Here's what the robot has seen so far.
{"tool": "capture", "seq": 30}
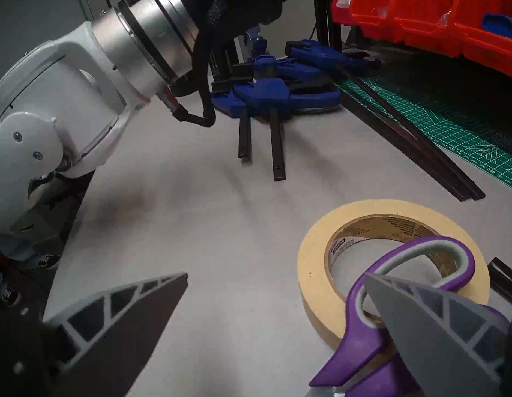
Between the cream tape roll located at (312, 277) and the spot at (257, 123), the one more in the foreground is the cream tape roll located at (312, 277).
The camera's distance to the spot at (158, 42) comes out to 18 cm.
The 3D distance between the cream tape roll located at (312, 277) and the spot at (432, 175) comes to 17 cm.
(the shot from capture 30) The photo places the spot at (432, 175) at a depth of 23 cm.
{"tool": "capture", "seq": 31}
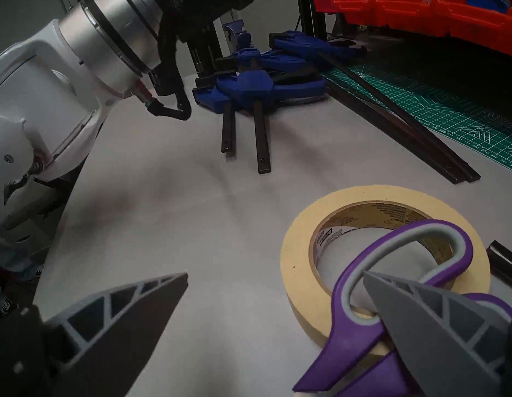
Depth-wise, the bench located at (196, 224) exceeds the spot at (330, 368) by 14 cm.
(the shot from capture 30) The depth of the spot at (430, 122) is 31 cm.
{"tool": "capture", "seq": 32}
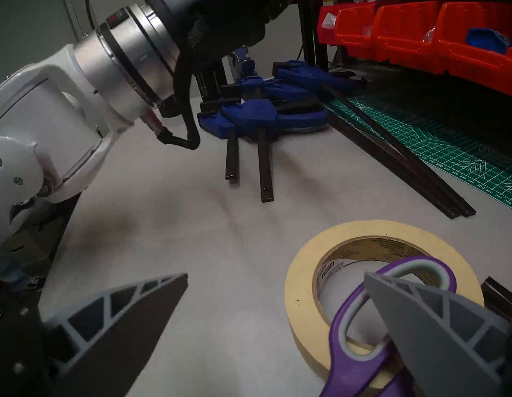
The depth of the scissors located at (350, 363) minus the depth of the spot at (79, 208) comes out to -25 cm.
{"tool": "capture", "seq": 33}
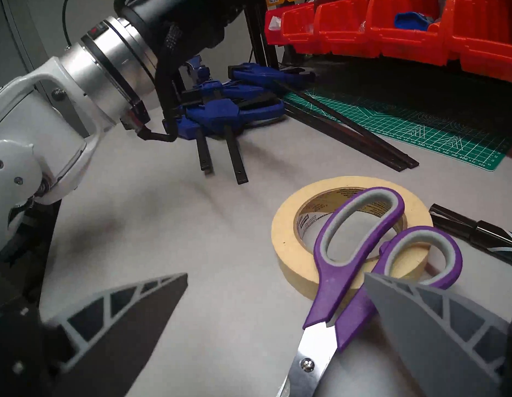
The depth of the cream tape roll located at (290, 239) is 19 cm.
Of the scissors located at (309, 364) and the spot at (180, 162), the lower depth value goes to the scissors located at (309, 364).
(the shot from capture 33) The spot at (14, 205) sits 20 cm from the camera.
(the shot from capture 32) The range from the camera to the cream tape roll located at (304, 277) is 16 cm.
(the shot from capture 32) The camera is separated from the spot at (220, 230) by 25 cm.
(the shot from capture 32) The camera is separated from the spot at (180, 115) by 60 cm.
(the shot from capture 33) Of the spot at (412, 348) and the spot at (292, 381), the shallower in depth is the spot at (412, 348).
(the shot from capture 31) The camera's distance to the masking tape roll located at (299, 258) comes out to 15 cm.
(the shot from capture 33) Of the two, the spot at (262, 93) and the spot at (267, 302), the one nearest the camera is the spot at (267, 302).
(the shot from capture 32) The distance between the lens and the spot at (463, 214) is 20 cm.
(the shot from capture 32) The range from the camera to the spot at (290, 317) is 14 cm.
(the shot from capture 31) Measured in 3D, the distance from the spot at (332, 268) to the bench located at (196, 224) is 12 cm.
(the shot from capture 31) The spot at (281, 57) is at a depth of 47 cm.
